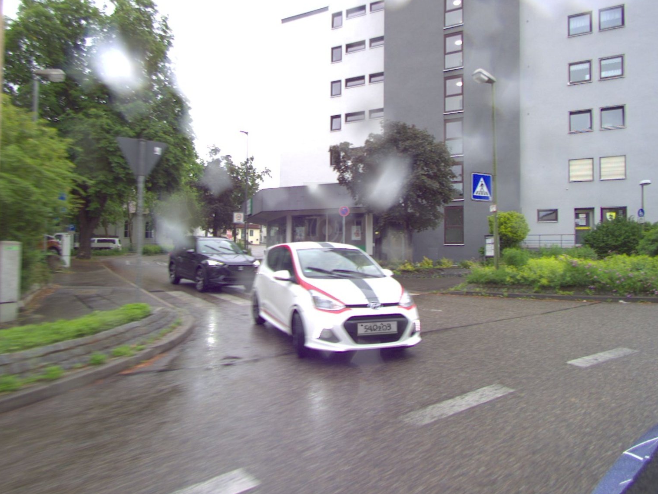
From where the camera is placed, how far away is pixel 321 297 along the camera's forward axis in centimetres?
555

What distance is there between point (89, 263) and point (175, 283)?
10.7m

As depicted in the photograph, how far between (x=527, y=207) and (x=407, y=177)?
11.9 metres

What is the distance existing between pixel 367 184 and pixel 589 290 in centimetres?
998

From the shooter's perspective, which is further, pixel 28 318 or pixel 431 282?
pixel 431 282

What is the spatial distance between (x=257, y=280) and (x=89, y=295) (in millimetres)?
5685

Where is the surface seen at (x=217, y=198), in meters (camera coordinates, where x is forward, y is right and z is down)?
(36.09, -9.59, -4.01)

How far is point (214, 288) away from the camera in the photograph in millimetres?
13427

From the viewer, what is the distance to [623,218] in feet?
71.7

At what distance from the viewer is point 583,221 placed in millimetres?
26641

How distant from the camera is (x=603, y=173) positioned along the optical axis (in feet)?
84.0

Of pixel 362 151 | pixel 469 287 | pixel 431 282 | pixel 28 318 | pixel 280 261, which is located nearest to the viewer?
pixel 280 261

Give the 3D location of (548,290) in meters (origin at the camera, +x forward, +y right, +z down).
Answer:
(11.84, 5.69, 1.08)

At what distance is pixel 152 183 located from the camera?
2483cm

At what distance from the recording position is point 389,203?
66.1ft

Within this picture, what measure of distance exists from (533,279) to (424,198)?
29.4 feet

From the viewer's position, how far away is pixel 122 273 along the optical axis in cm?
1829

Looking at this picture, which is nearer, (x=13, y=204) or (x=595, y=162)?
(x=13, y=204)

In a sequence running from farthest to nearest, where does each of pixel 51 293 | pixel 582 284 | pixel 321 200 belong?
pixel 321 200, pixel 582 284, pixel 51 293

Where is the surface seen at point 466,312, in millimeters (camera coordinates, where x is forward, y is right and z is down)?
(9362, 2856, 1302)

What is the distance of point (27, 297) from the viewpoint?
31.2ft

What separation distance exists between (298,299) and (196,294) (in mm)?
6905

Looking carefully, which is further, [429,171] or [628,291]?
[429,171]
